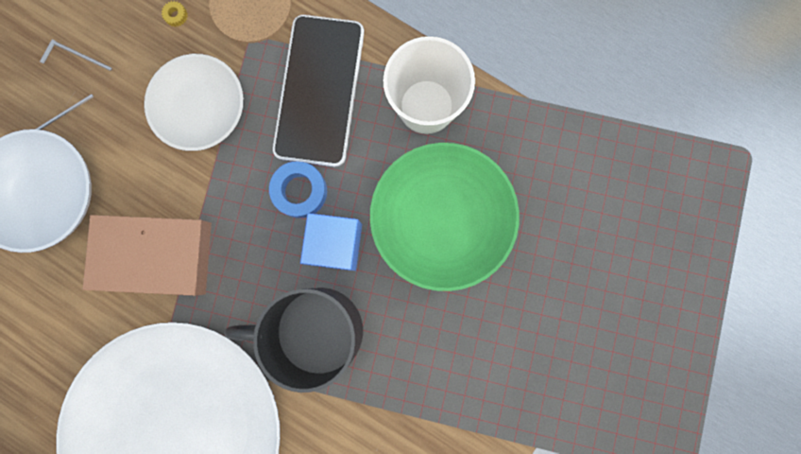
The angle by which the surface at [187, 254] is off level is 0°.
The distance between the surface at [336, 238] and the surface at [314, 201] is 5.7 cm.
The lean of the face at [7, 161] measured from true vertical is 43°.
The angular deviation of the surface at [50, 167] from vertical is 88°.
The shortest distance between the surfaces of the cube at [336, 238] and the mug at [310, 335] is 2.1 cm.
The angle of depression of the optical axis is 84°.
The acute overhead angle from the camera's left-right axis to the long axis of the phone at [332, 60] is 82°.
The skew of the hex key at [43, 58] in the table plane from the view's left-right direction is 25°.
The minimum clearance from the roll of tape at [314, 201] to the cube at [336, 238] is 0.5 cm.
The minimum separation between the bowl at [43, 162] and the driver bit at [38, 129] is 2.1 cm.
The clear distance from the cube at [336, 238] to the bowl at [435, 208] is 1.0 cm.
